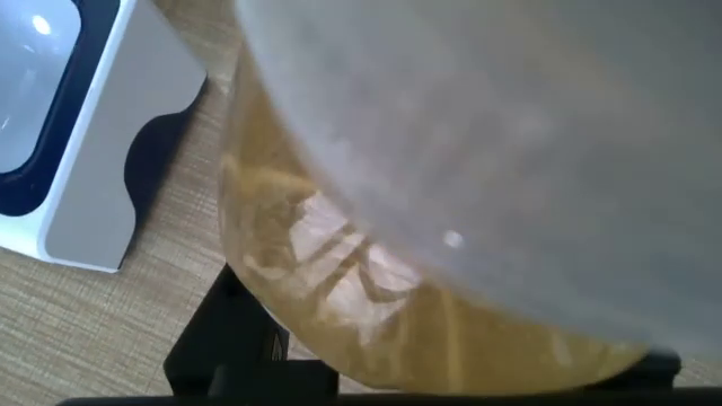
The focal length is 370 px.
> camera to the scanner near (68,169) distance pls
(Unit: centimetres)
around 13.6 cm
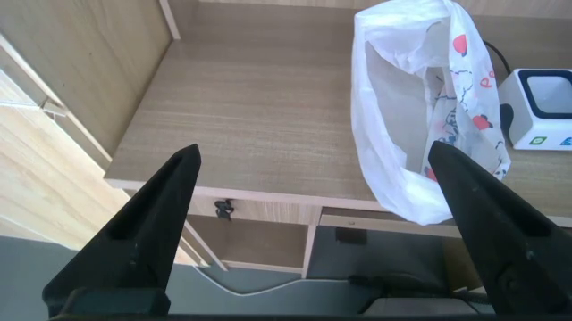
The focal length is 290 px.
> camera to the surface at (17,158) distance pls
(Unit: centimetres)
around 45.4 cm
